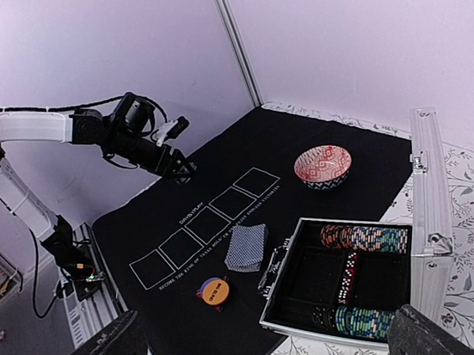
Measured sideways from the fingers, the position of the case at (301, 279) is 0.059 meters right.
Compared with the fingertips, the orange disc sits off to the side by 0.080 meters left.
To be level with the case, the gripper must still advance 0.272 meters.
The distance between the camera and the orange disc comes out to 0.457 meters.
